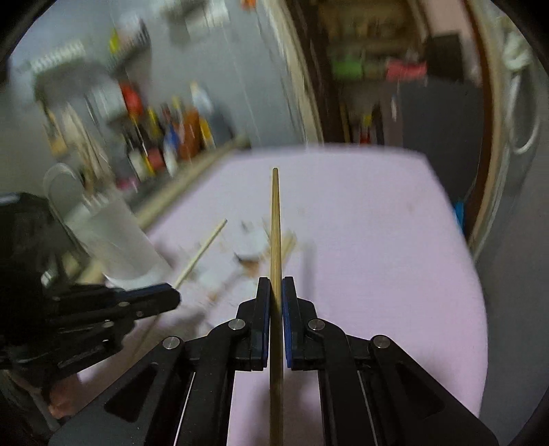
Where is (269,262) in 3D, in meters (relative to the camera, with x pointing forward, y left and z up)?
(0.217, 0.003, -0.035)

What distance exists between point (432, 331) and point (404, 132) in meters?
0.97

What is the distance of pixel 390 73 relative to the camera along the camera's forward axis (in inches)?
40.53

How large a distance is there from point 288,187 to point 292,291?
0.796ft

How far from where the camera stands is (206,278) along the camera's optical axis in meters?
0.22

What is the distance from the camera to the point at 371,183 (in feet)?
0.89

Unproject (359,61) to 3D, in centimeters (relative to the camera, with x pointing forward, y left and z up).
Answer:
(115.2, -68.1, 131.1)

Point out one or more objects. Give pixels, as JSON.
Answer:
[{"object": "darker chopstick", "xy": [275, 222]}]

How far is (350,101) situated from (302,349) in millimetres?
1947

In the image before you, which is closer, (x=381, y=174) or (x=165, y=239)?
(x=381, y=174)

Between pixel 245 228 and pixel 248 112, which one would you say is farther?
pixel 248 112

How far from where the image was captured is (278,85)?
554 mm

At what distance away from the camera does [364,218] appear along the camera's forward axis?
224 millimetres

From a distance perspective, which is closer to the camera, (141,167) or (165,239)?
(165,239)

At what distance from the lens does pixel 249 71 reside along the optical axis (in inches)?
21.30

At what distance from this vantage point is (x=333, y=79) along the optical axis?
1274 mm

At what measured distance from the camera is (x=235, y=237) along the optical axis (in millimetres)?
262

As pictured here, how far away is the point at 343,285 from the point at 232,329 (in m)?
0.12
